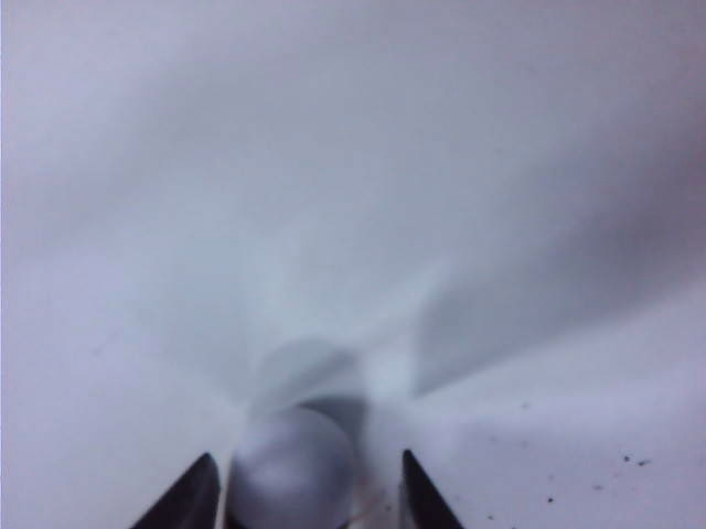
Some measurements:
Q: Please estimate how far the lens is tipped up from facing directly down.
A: 21°.
